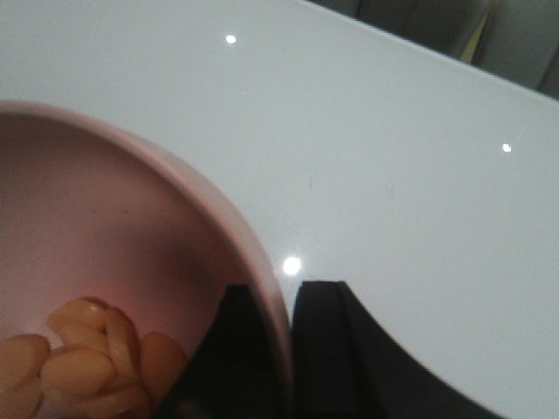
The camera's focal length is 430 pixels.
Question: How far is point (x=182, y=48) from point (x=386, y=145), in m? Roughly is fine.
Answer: 0.31

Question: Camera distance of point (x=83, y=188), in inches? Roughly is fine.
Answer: 6

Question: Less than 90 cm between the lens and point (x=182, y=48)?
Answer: Yes

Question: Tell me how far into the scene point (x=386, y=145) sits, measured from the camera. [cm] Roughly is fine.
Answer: 50

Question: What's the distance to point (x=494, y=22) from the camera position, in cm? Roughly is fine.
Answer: 73

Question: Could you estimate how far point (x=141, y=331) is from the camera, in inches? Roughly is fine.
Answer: 6

